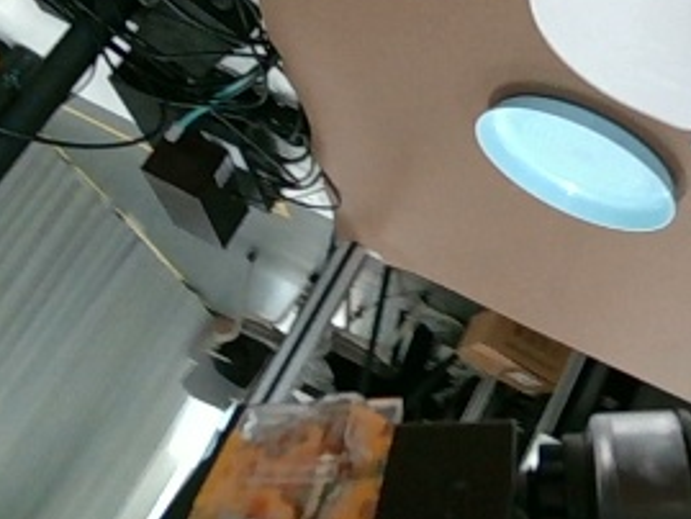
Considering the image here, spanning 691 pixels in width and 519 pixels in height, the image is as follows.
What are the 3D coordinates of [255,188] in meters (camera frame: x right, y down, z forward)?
(-0.115, -0.096, 1.366)

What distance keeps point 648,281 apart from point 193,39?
1.759ft

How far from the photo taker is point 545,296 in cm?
127.5

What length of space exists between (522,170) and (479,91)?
103mm

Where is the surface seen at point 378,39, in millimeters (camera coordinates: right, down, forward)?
(29, -189, 851)

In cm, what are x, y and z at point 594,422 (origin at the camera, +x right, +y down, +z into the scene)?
(3.5, 2.3, 13.8)

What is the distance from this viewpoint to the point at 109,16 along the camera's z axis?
42.18 inches

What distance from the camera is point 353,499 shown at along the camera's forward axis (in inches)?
5.05

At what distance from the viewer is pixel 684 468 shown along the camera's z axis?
0.411ft

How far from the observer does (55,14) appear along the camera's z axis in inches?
45.09

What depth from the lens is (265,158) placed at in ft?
4.159

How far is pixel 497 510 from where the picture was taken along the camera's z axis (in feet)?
0.396

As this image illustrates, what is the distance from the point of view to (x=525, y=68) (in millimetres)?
759

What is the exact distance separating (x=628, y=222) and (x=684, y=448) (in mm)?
784

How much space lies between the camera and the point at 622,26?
36.1 centimetres
